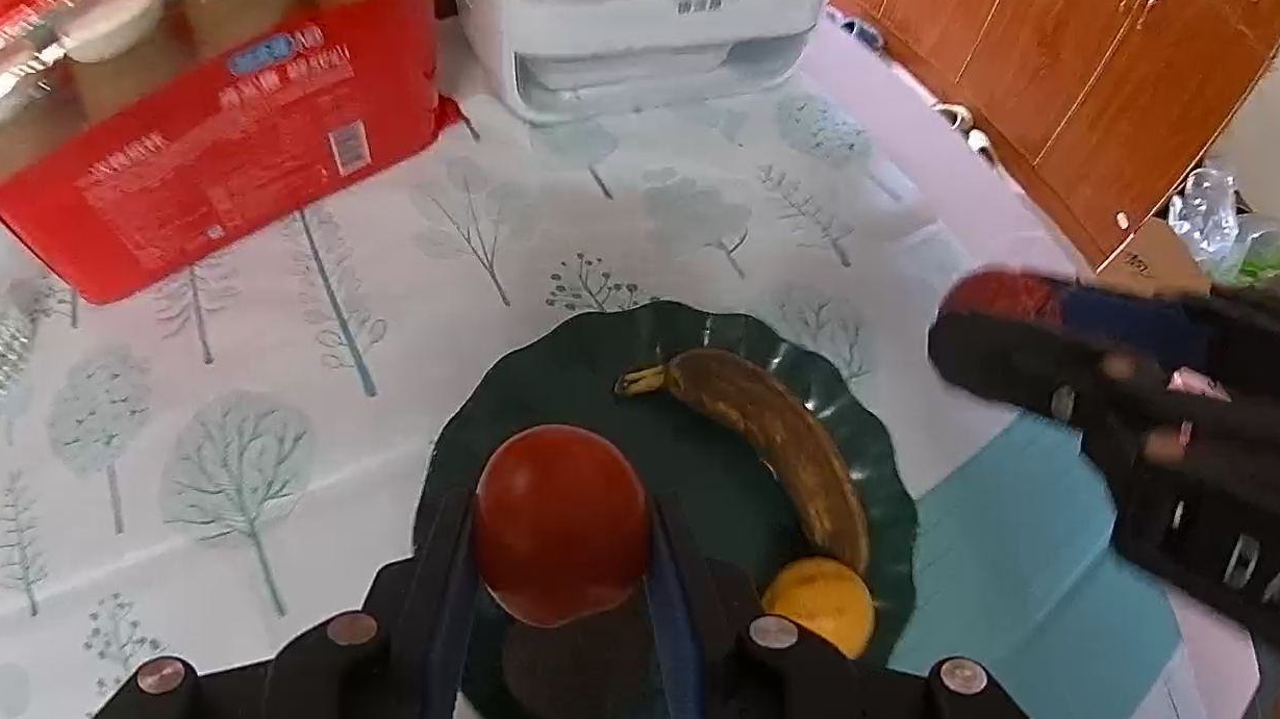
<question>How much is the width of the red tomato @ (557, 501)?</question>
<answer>3.0 cm</answer>
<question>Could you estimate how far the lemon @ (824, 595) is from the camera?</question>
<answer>23.5 cm</answer>
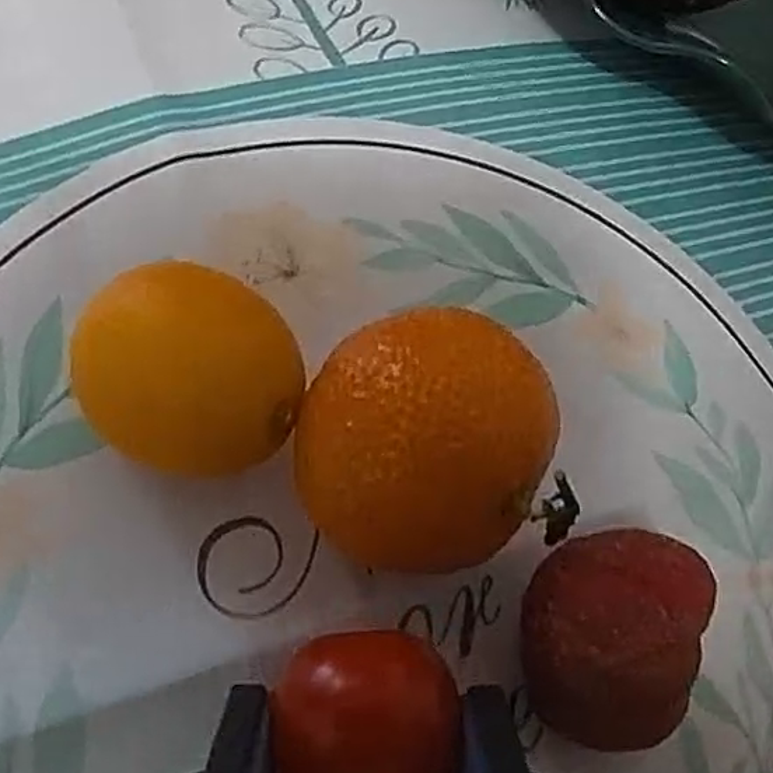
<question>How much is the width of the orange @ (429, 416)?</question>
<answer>3.4 cm</answer>
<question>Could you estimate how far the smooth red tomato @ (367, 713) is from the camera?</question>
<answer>11.0 cm</answer>
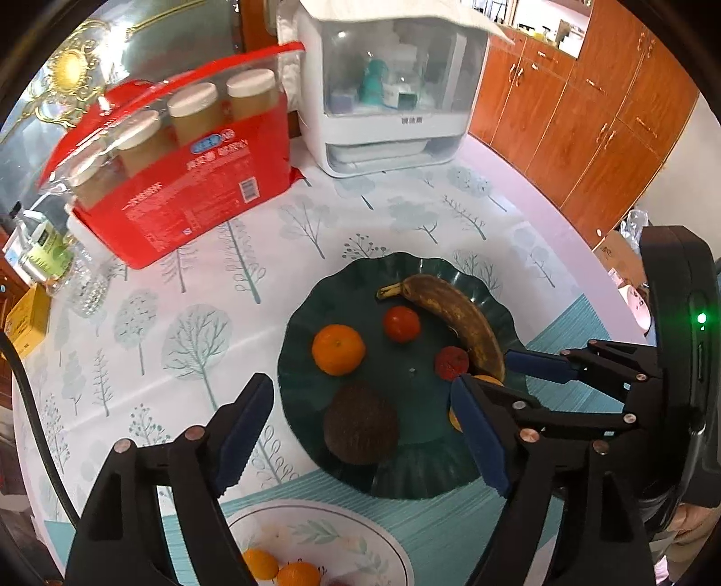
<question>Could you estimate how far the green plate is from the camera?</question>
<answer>21.6 cm</answer>
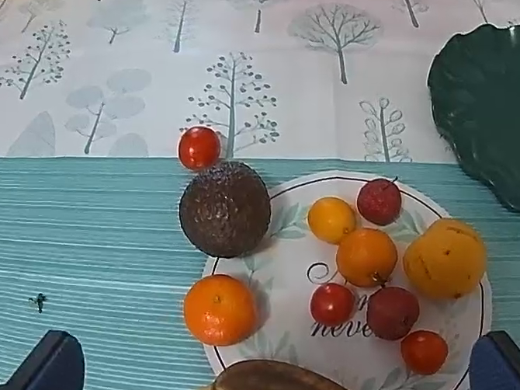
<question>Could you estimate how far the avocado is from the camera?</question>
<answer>30.2 cm</answer>
